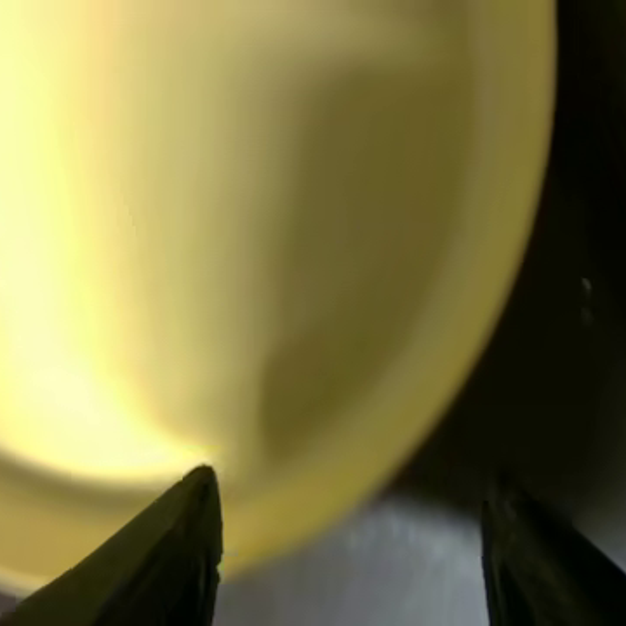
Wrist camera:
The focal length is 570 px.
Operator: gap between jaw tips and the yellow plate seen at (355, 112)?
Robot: 7.3 centimeters
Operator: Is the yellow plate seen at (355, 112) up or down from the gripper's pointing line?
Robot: up
